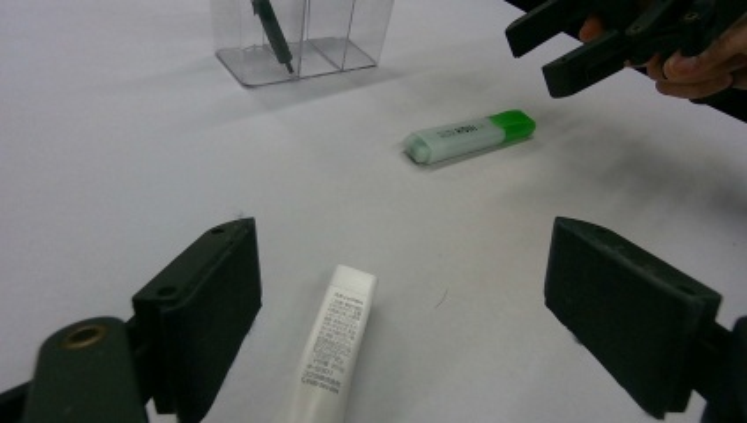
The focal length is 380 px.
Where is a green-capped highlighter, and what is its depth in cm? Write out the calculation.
Location: (443, 143)
Edges: (467, 121), (473, 151)
Size in pixels = √((473 − 467)² + (151 − 121)²) = 31 px
Actual size ≈ 2.2 cm
Depth = focal length × actual size / size in pixels = 380 × 2.2 / 31 = 27.0 cm
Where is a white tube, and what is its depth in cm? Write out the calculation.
Location: (318, 400)
Edges: (306, 342), (354, 360)
Size in pixels = √((354 − 306)² + (360 − 342)²) = 51 px
Actual size ≈ 1.8 cm
Depth = focal length × actual size / size in pixels = 380 × 1.8 / 51 = 13.4 cm
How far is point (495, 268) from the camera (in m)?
0.21
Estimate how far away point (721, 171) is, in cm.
34.6
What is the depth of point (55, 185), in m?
0.18
